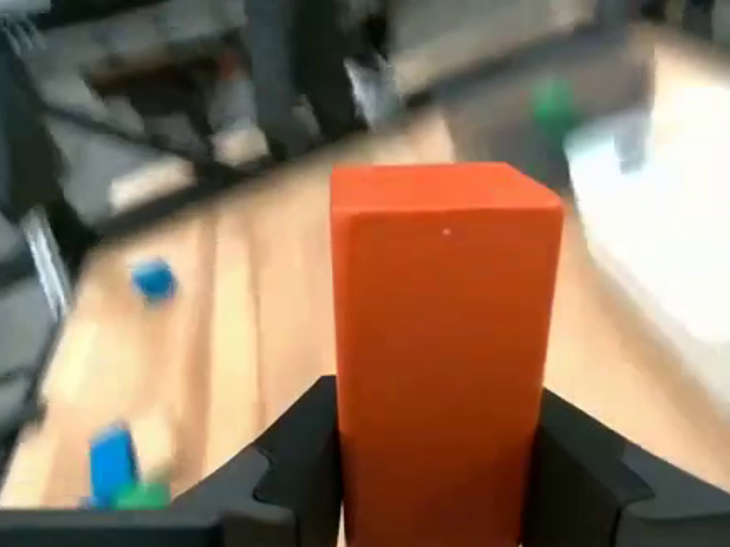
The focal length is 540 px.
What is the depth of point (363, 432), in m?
0.077
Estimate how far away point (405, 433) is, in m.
0.078
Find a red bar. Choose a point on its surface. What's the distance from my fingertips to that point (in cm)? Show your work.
Where the fingertips would meet: at (414, 396), depth ≈ 10.9 cm
Red bar: at (447, 336), depth ≈ 7.1 cm
Forward = object depth - fingertip depth = 7.1 - 10.9 = -3.8 cm
Right of the fingertips ≈ 0.1 cm
Down from the fingertips ≈ -1.4 cm
Straight-line distance = √(forward² + right² + down²) = √((-3.8)² + 0.1² + (-1.4)²) = 4.1 cm
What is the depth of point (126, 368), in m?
0.481
